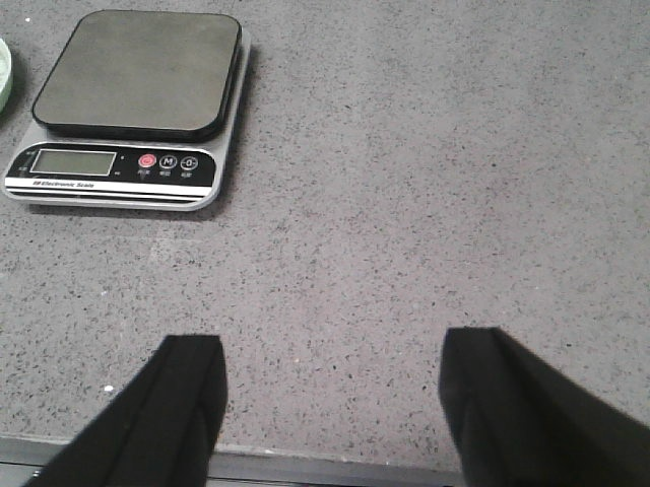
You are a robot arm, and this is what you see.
Query: Give an estimate of the distance between the surface at 258,260 and the surface at 570,269. (Unit: mm)
Result: It comes to 207 millimetres.
Query: Between the surface at 265,87 and the surface at 50,357, what's the distance, in mm?
Result: 268 millimetres
Query: Estimate the camera's range to the surface at 265,87. (Unit: mm)
Result: 436 millimetres.
Query: Going by depth from the camera, is the surface at 50,357 the nearer one relative to the surface at 571,238? Return a boolean.
Result: true
Query: For the surface at 454,402 and the surface at 258,260, whose distance to the camera is larger?
Result: The surface at 258,260, it's more distant.
Query: Let me know the depth of the surface at 396,158. (Unit: mm)
Result: Depth: 390 millimetres.
Query: Tell me the distance from the viewpoint to the surface at 570,269. (Unit: mm)
Result: It's 334 millimetres away.
Query: Compute the norm of the vector from the surface at 454,402 to the surface at 396,158. (Unit: mm)
Result: Estimated: 307 millimetres.
